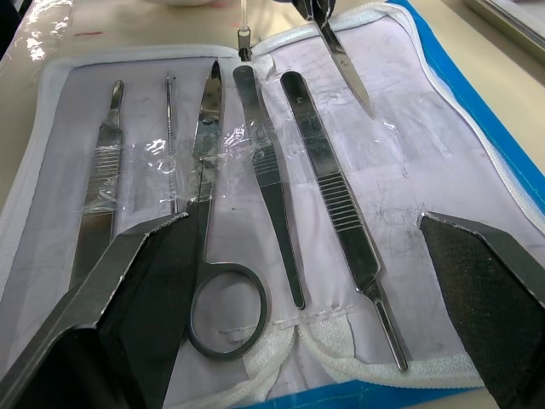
<question>Tell me which of the blue surgical instrument pack at x=478, y=110 and the point at x=479, y=17 is more distant from the lens.</question>
<answer>The point at x=479, y=17</answer>
<question>Is it the case that the point at x=489, y=246 lies farther from the camera than the point at x=217, y=349?</question>
<answer>No</answer>
<question>Tell me the distance between the camera and the point at x=160, y=244.</question>
<answer>About 7.9 cm</answer>
<question>distance camera the point at x=468, y=274</question>
<answer>About 7.2 cm</answer>
<question>Depth of the point at x=188, y=360 from the viewer?</question>
<answer>About 8.3 cm</answer>
<question>Is the point at x=411, y=279 less than 20 cm away from where the picture was taken?</question>
<answer>Yes</answer>
<question>How distant is the point at x=217, y=349 from the blue surgical instrument pack at x=478, y=110?</question>
<answer>About 12.3 cm</answer>
